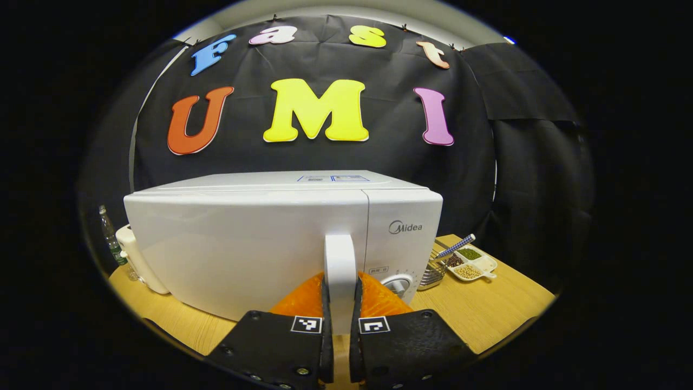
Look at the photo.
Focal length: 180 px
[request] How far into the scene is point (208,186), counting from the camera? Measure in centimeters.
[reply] About 15.2 centimeters
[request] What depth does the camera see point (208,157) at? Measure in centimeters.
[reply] About 42.3 centimeters
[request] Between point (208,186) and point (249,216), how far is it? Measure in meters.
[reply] About 0.099 meters
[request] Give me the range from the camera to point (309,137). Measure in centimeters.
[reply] About 50.1 centimeters
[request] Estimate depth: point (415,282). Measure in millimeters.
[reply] About 155 millimeters
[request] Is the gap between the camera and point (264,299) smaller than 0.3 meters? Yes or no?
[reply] Yes
